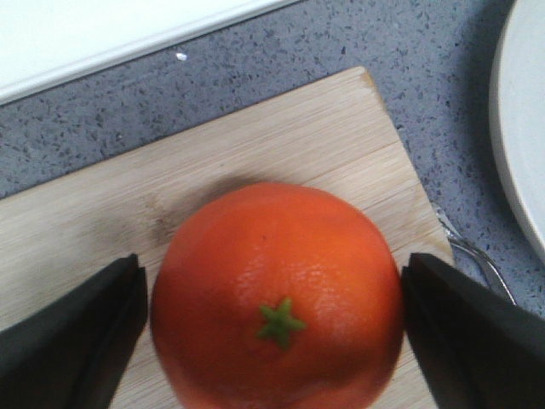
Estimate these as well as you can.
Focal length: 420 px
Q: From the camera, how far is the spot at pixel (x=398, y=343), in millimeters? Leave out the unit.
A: 100
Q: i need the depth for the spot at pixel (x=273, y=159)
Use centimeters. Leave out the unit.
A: 15.6
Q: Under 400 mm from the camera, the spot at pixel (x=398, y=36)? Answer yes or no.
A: Yes.
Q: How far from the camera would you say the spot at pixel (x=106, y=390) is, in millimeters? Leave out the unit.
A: 87
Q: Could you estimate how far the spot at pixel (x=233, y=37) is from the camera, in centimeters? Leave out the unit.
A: 17.5
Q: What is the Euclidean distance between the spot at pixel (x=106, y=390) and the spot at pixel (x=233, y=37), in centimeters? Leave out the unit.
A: 13.8
